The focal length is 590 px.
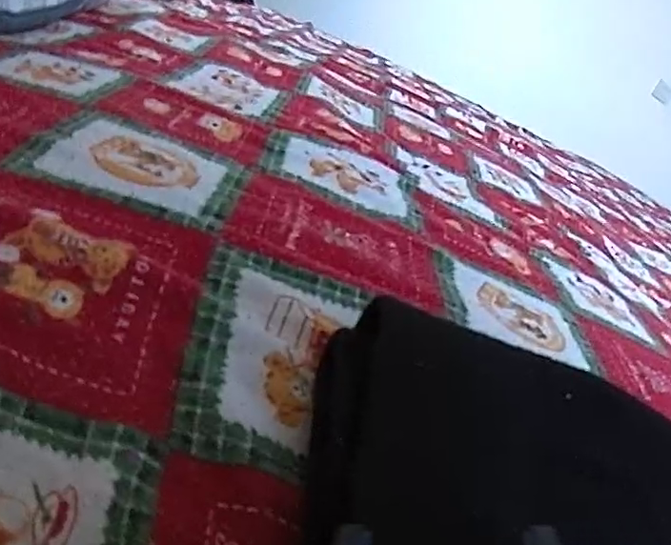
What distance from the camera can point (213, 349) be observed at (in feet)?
0.557

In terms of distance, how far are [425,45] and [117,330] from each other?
2.353 meters

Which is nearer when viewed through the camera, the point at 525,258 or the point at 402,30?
the point at 525,258

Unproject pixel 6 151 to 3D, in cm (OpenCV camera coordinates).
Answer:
(-13.7, -5.6, 21.2)

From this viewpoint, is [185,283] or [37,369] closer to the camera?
[37,369]

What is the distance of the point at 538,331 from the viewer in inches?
11.05

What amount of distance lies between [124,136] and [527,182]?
0.514 m

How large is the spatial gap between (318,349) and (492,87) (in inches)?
94.48

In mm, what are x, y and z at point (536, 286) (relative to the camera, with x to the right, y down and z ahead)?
(119, 6, 336)

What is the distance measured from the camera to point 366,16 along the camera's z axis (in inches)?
87.40

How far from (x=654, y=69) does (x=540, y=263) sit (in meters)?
2.445

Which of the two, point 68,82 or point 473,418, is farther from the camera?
point 68,82

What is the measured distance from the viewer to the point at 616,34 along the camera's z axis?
7.223 feet

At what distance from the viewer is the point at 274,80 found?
54.9 cm

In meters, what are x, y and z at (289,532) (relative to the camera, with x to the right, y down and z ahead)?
(-0.013, 0.063, 0.133)

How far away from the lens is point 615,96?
2336 millimetres

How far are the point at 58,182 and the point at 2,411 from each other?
0.108 meters

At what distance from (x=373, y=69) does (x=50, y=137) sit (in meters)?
0.910

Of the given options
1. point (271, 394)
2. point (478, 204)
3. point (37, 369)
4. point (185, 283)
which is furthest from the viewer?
point (478, 204)

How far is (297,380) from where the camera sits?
6.80 inches

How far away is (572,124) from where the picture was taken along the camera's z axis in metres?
2.408

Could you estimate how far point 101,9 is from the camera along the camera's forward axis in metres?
0.573

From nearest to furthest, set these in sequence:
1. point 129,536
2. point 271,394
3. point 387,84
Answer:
1. point 129,536
2. point 271,394
3. point 387,84
